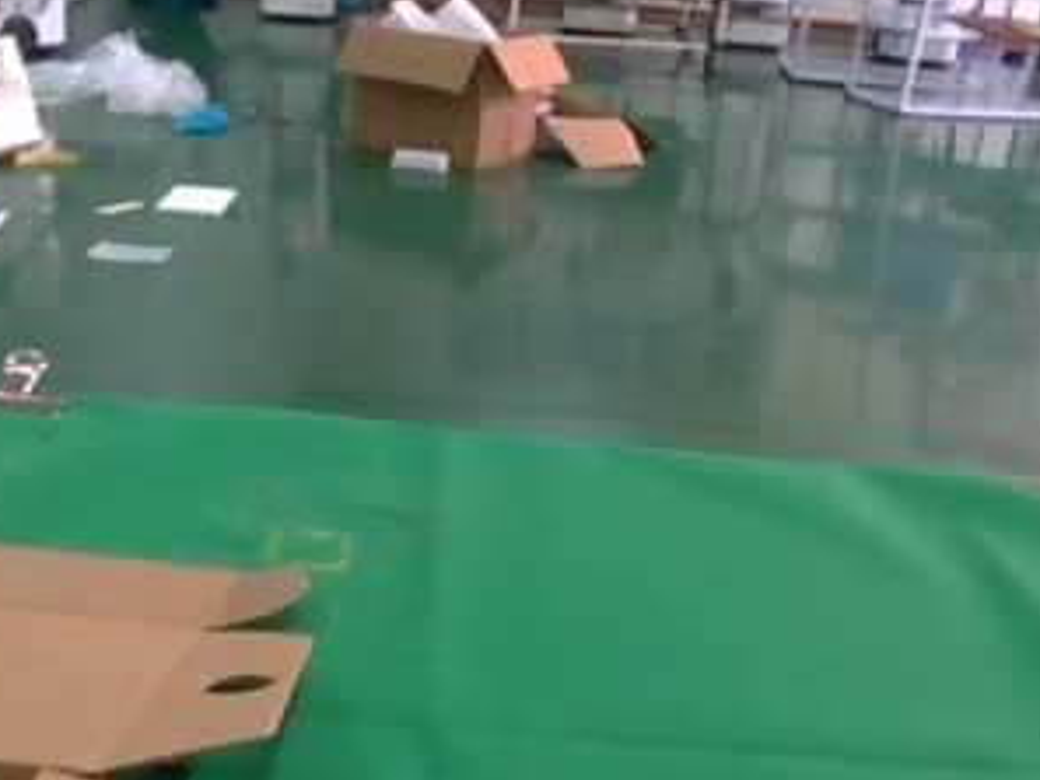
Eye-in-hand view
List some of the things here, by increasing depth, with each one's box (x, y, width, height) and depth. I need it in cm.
- open cardboard box: [340, 24, 231, 147]; 416.7 cm
- clear plastic bag: [28, 35, 179, 80]; 469.1 cm

